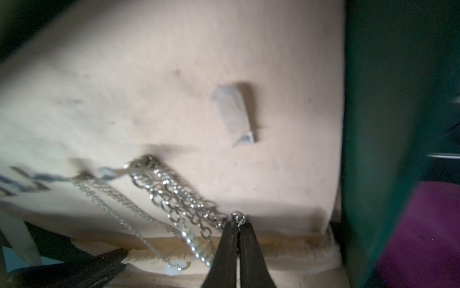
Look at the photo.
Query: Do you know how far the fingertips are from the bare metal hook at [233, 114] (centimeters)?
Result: 7.3
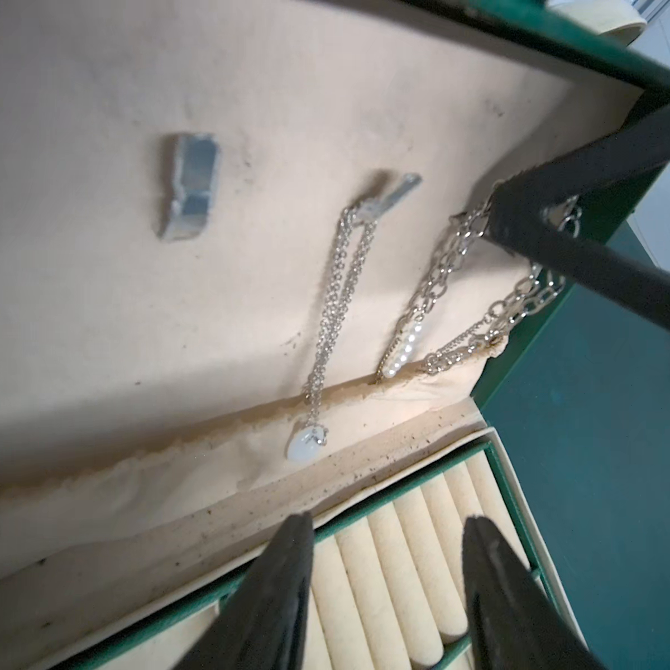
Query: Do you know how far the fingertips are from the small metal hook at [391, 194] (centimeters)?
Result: 8.2
